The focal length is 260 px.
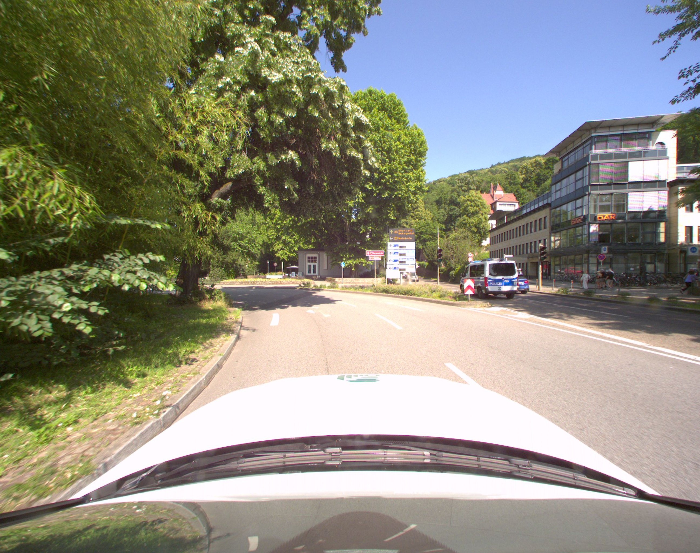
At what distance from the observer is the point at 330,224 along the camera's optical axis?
41424 millimetres

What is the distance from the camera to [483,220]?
77547 millimetres

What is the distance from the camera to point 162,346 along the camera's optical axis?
16.2 feet

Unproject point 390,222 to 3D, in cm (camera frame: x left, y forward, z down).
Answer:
(-640, 4778, -943)

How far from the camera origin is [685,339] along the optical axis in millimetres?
5976

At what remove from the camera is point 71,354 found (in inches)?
139

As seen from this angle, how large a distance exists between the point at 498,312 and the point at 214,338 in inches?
388

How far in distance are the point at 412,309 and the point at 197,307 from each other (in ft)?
30.0

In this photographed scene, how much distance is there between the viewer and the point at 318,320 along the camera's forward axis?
9.13m

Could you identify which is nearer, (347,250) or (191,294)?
(191,294)

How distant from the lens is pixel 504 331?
6.90 meters

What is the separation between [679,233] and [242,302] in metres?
44.3

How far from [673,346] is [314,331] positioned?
26.3ft

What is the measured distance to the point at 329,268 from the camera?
4841 centimetres

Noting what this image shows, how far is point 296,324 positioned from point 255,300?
9.69 m

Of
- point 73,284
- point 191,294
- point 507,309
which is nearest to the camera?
point 73,284

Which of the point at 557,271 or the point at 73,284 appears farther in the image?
the point at 557,271

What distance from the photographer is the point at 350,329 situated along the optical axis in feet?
24.5

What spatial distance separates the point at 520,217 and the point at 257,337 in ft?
176

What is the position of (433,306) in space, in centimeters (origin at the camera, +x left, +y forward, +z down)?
(-372, 1242, 149)

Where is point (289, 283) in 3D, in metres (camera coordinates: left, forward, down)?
(9.05, 36.19, 1.11)

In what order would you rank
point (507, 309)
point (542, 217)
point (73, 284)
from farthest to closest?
point (542, 217), point (507, 309), point (73, 284)

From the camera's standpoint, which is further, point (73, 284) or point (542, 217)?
point (542, 217)
